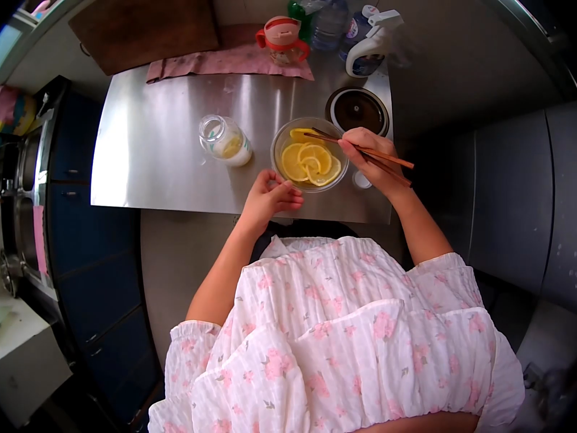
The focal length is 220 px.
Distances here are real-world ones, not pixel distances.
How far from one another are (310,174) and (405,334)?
32.6 centimetres

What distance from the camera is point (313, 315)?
0.21 metres

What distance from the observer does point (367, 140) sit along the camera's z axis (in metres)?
0.27

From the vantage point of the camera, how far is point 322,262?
0.28 meters

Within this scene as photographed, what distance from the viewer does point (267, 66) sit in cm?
42.7

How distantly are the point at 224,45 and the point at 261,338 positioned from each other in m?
0.59

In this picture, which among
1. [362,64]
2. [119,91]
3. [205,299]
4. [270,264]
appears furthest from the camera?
[119,91]

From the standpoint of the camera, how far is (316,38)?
1.293ft

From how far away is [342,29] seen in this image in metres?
0.35

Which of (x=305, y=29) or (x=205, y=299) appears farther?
(x=305, y=29)

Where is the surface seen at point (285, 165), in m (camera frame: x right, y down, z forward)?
(-0.005, -0.099, 0.431)

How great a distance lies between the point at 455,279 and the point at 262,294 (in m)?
0.27

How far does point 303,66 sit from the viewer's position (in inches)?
16.77

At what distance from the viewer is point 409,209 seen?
1.013 ft

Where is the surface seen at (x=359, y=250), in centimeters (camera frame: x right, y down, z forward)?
(10.1, 4.8, 30.2)

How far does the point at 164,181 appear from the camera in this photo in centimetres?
156.4

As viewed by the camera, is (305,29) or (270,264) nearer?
(270,264)

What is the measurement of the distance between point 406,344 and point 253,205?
0.29 m

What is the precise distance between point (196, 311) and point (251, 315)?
16.1 centimetres

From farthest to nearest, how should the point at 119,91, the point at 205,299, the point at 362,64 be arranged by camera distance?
the point at 119,91
the point at 362,64
the point at 205,299

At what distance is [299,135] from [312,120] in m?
0.04

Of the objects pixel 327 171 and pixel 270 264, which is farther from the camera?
pixel 327 171

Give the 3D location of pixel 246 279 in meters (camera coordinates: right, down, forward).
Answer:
(-0.048, 0.073, 0.247)
